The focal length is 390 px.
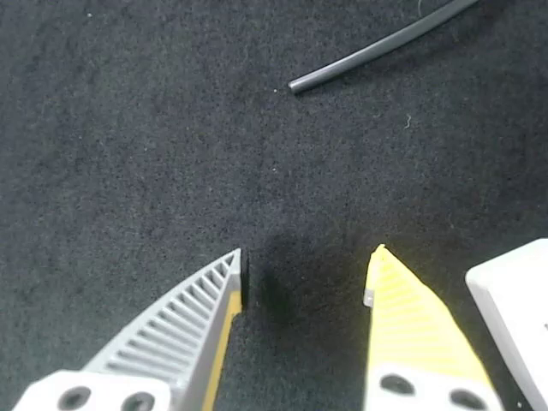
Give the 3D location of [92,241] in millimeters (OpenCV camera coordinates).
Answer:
(-61, 15, 140)

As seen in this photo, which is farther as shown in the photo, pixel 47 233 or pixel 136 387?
pixel 47 233

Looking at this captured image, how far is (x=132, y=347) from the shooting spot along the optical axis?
8.3cm

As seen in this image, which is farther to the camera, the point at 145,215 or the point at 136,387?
the point at 145,215

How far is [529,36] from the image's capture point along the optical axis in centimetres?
12.6

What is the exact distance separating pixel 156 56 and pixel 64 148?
0.047m

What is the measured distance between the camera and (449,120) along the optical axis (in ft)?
0.419

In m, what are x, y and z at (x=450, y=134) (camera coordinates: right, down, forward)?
(0.060, -0.022, 0.127)

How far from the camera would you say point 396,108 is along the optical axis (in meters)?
0.130

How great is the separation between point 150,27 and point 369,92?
0.082 metres

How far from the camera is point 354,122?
0.430ft

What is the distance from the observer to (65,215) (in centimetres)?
14.2

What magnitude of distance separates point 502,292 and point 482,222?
0.087 feet

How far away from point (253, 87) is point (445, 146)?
0.067m

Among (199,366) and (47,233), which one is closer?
(199,366)

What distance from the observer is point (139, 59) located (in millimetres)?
142

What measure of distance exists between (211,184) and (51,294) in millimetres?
70

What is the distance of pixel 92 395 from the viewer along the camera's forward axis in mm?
69

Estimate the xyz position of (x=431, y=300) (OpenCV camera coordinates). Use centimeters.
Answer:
(4.2, 2.6, 10.0)

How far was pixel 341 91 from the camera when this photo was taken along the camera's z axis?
0.132m

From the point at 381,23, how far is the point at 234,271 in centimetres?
9.6
